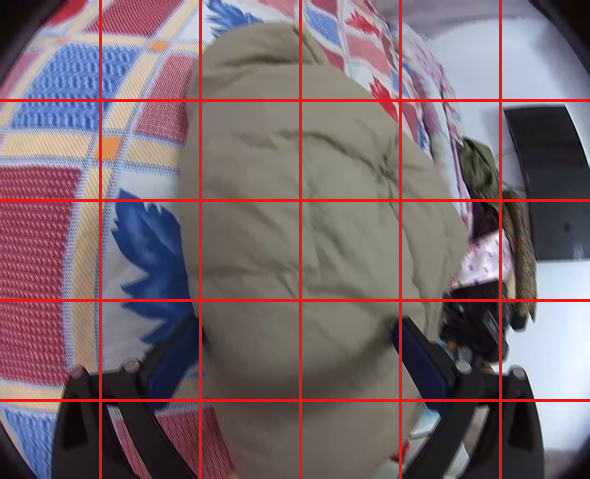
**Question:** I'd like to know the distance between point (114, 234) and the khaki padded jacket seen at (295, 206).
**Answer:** The 3D distance between point (114, 234) and the khaki padded jacket seen at (295, 206) comes to 120 millimetres.

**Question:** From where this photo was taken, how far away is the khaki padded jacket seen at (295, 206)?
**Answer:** From the lens, the khaki padded jacket seen at (295, 206) is about 101 millimetres away.

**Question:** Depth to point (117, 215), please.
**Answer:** Point (117, 215) appears at a camera distance of 114 millimetres.

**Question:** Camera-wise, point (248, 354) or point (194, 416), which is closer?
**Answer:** Comparing point (248, 354) with point (194, 416), the nearer to the camera is point (248, 354).

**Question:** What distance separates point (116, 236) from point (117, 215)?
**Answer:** The distance separating point (116, 236) and point (117, 215) is roughly 14 millimetres.

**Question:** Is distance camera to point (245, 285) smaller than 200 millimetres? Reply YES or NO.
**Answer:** YES

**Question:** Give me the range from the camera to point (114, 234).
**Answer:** The distance between the camera and point (114, 234) comes out to 114 millimetres.

